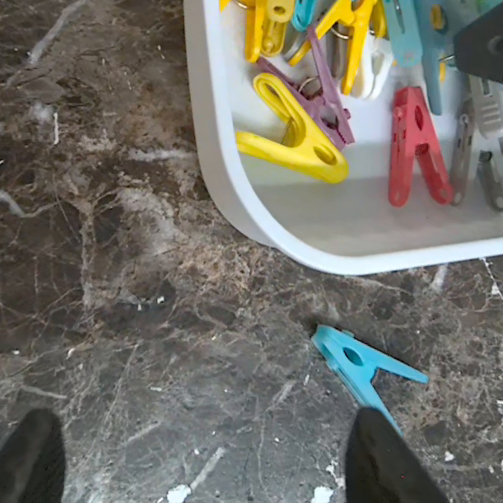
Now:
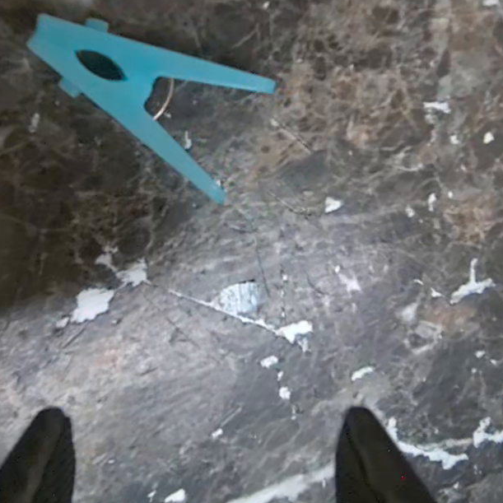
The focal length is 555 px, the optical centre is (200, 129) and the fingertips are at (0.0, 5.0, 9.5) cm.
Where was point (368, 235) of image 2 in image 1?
[468, 481]
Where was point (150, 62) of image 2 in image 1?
[373, 357]
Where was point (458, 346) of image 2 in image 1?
out of view
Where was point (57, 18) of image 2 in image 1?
[327, 326]
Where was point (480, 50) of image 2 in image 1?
out of view
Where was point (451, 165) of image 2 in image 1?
out of view
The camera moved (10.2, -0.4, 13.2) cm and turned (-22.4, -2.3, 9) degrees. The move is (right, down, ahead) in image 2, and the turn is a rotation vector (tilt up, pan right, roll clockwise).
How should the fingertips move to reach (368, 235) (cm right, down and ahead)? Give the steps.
In image 1: (468, 481)
Lens distortion: small
With the camera's turn undone = (468, 481) rotated by (22.4, 2.3, -9) degrees = (488, 191)
Shift in x = 488 − 368 = 120 px
Pixels from centre = 488 − 200 = 288 px
Depth = (focal length × move right − pixels from centre × move ahead) / shift = (555 × 10.2 − 288 × 13.2) / 120 = (5661 − 3801.6) / 120 = 1859.4 / 120 = 15.5 cm
Right of the camera ≈ 4.7 cm
Down from the camera ≈ 2.8 cm
Offset = (right, down, depth) − fingertips = (4.7, 2.8, 15.5) − (0.0, 5.0, 9.5) = (4.7, -2.2, 6.0) cm
If I closed now, would that point be between the fingertips? no
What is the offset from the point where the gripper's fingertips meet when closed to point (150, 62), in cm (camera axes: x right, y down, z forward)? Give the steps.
In image 1: (373, 357)
Lens distortion: small
With the camera's turn undone = (373, 357) rotated by (22.4, 2.3, -9) degrees = (401, 101)
Shift in x = 401 − 150 = 251 px
Pixels from centre = 401 − 200 = 201 px
Depth = (focal length × move right − pixels from centre × move ahead) / shift = (555 × 10.2 − 201 × 13.2) / 251 = (5661 − 2653.2) / 251 = 3007.8 / 251 = 12.0 cm
Right of the camera = (x − centre x) × depth / focal length = (150 − 200) × 12.0 / 555 = -1.1 cm
Down from the camera = (y − centre y) × depth / focal length = (62 − 129) × 12.0 / 555 = -1.4 cm
Offset = (right, down, depth) − fingertips = (-1.1, -1.4, 12.0) − (0.0, 5.0, 9.5) = (-1.1, -6.4, 2.5) cm
If I closed now, would that point be between the fingertips? no
